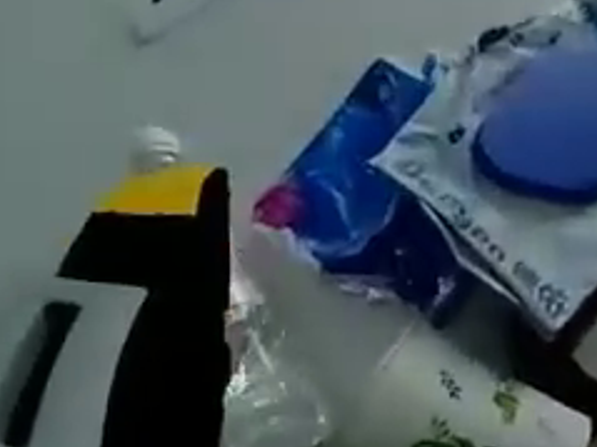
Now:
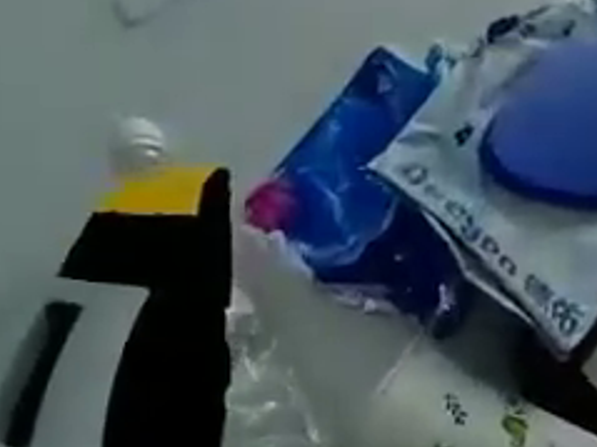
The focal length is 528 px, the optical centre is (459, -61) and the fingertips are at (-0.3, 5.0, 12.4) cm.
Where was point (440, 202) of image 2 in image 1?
[434, 194]
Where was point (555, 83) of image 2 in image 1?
[542, 88]
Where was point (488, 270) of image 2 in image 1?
[479, 257]
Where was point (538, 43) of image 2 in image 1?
[525, 52]
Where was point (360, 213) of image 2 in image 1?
[363, 209]
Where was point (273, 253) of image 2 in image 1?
[283, 248]
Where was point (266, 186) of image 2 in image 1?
[276, 188]
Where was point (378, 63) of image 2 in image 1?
[379, 74]
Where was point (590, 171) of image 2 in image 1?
[575, 167]
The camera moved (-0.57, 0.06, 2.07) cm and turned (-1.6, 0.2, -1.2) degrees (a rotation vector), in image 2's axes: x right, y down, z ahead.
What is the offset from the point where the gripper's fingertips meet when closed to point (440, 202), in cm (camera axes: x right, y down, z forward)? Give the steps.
In image 1: (434, 194)
Lens distortion: large, but it has little effect on this depth
With the camera's turn undone = (434, 194) rotated by (1.6, -0.2, 1.2) degrees = (427, 176)
Parallax in y = 176 - 202 = -26 px
Pixels from centre = 176 - (-61) = 237 px
Depth = (focal length × move down - pixels from centre × move ahead) / parallax = (528 × 0.06 - 237 × 2.07) / (-26) = (31.68 - 490.59) / (-26) = -458.91 / (-26) = 17.7 cm
Right of the camera ≈ -0.7 cm
Down from the camera ≈ 9.6 cm
From the fingertips = (right, down, depth) - fingertips = (-0.7, 9.6, 17.7) - (-0.3, 5.0, 12.4) = (-0.4, 4.6, 5.3) cm
Is that point where the fingertips would close? no
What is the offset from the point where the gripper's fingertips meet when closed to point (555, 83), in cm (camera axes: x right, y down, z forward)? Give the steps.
In image 1: (542, 88)
Lens distortion: too large to triangulate
Estimated depth ≈ 24.9 cm
Right of the camera ≈ 4.7 cm
Down from the camera ≈ 7.0 cm
From the fingertips = (right, down, depth) - fingertips = (4.7, 7.0, 24.9) - (-0.3, 5.0, 12.4) = (5.0, 2.0, 12.5) cm
Is that point where the fingertips would close? no
